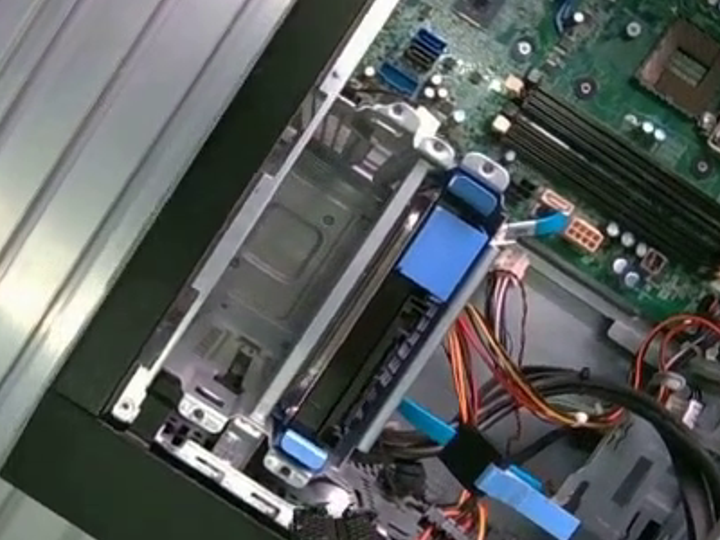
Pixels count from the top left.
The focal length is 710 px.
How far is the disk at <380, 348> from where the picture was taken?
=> 25.4 centimetres.
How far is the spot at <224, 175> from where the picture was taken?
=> 22.6 centimetres.
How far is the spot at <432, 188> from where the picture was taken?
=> 25.6 centimetres.
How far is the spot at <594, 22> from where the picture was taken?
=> 39.5 centimetres.
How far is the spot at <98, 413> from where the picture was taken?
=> 22.6 centimetres.
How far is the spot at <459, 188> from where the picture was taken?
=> 24.3 centimetres.
